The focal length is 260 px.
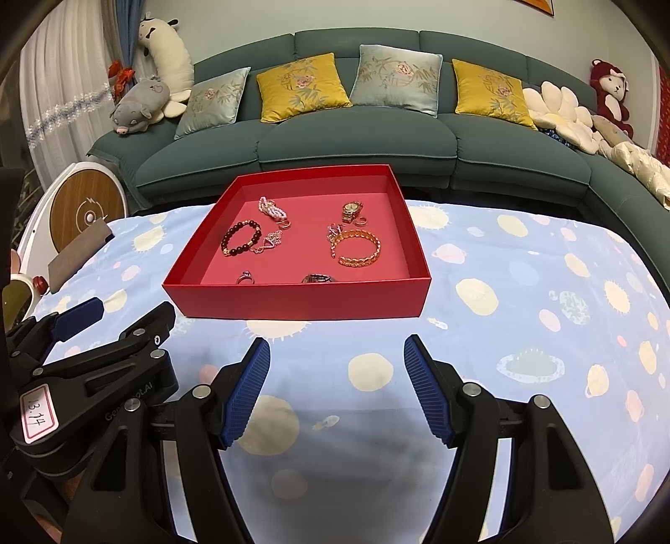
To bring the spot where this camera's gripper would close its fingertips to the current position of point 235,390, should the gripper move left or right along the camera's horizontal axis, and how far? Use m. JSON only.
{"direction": "left", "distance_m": 0.035}

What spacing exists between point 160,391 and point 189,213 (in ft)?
1.305

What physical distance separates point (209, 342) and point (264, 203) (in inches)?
8.93

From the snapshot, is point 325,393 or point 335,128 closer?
point 325,393

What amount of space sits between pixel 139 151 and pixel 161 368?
1.407 m

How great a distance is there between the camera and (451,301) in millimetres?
230

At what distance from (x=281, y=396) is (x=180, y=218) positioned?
1.216ft

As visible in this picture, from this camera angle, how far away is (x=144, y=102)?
2.664 feet

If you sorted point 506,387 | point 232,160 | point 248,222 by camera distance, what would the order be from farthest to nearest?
point 232,160
point 248,222
point 506,387

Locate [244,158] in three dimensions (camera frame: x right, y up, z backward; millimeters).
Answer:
(-334, 415, -841)

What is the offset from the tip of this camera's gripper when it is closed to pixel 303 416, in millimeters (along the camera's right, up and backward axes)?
(-24, -69, -37)

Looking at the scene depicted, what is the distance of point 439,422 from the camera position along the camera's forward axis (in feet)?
0.228

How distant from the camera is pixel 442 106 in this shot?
0.978 m

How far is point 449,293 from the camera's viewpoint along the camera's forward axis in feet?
0.774

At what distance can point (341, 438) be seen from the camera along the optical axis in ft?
0.499

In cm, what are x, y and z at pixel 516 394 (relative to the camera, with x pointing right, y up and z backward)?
(14.6, -10.0, -15.2)

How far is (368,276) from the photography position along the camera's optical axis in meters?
0.264

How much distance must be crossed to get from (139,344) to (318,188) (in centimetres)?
34.4

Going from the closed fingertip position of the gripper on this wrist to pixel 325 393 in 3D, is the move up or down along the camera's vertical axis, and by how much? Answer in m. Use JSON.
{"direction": "down", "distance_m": 0.056}

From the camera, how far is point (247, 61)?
42.63 inches

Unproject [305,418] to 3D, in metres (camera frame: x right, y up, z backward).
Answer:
(-0.021, -0.107, -0.165)

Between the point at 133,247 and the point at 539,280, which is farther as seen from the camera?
the point at 133,247

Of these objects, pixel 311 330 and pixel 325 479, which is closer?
pixel 325 479

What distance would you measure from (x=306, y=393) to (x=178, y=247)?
0.968ft

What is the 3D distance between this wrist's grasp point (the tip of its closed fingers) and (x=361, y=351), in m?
0.082

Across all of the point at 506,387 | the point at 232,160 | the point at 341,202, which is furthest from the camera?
the point at 232,160

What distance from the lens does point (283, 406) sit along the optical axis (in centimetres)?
17.2
